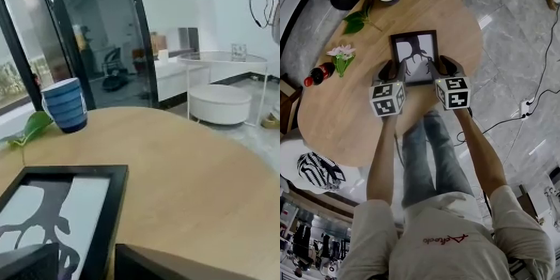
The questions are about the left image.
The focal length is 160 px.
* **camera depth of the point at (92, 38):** 516 mm
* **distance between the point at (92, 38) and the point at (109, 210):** 588 mm
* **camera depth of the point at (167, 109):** 1433 mm
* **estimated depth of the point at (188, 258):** 100 mm
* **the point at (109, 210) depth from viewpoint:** 126 mm
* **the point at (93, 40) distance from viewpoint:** 522 mm
